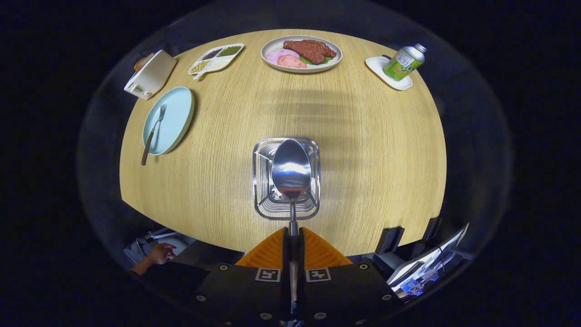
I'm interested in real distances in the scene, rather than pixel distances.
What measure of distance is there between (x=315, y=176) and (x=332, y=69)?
28.4cm

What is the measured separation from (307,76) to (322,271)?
0.356m

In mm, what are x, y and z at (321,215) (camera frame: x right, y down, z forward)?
(51, 103, 274)

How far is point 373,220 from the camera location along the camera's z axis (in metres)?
0.269

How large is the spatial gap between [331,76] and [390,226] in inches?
16.05

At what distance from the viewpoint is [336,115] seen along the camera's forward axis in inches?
10.32

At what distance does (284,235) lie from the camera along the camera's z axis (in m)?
0.123

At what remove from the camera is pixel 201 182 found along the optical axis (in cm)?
27.5

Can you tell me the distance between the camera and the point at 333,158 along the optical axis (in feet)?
0.875

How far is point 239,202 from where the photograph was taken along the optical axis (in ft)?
0.899

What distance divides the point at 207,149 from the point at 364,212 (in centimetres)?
35.8

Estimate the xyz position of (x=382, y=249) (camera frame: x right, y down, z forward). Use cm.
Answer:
(20.1, 20.9, 24.7)

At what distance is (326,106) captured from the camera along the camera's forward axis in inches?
10.33

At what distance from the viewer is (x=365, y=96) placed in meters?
0.258

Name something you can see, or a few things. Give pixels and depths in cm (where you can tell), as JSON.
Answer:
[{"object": "plate", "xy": [177, 119], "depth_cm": 25.9}, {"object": "fork", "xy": [150, 136]}, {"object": "wire cutlery holder", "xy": [264, 189]}]
